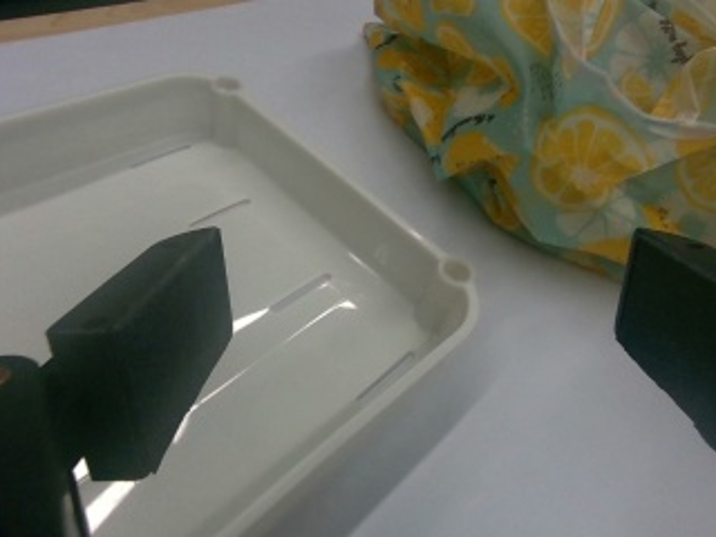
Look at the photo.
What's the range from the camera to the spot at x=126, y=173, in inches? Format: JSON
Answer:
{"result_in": 10.4}
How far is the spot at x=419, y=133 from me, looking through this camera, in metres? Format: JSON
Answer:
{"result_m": 0.316}
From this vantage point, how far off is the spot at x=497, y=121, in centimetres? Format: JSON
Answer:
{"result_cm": 22.1}
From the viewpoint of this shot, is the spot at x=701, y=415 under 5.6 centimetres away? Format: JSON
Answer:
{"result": false}
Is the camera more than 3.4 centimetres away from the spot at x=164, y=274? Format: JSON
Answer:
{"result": true}
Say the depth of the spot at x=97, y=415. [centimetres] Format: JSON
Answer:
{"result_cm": 6.7}
